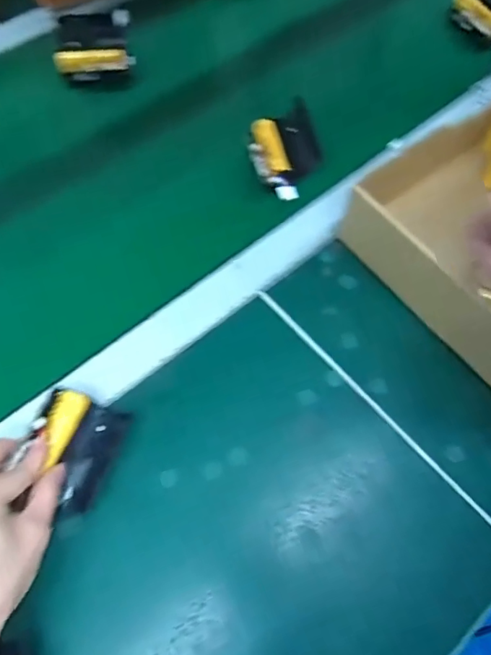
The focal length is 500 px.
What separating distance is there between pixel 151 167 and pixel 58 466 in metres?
0.330

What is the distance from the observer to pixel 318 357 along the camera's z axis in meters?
0.436

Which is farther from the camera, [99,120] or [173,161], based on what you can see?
[99,120]

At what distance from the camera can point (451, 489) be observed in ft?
1.282

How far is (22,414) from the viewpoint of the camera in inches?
15.51

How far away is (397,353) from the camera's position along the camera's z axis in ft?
1.473

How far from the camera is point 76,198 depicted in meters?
0.548

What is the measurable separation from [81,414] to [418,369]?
0.287 m

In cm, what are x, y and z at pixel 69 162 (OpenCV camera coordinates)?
(-19.1, -18.0, 54.6)

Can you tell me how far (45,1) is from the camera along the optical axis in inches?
25.42

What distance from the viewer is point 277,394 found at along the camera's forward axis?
42.0cm

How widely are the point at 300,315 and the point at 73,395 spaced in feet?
0.674

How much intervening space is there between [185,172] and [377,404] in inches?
12.14

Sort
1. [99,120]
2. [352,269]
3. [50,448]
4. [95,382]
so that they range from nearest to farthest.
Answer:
[50,448]
[95,382]
[352,269]
[99,120]

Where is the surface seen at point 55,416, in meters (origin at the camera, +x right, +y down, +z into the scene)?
(-0.140, 0.065, 0.370)

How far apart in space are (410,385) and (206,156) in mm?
314

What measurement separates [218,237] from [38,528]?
0.346 m

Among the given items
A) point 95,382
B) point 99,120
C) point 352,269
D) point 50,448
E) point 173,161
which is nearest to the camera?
point 50,448

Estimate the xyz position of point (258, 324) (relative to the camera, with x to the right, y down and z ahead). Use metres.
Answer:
(0.012, -0.003, 0.450)

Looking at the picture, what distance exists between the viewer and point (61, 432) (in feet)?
1.200

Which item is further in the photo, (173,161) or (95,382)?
(173,161)

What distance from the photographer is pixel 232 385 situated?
0.423 meters

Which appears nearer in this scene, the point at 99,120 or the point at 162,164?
the point at 162,164
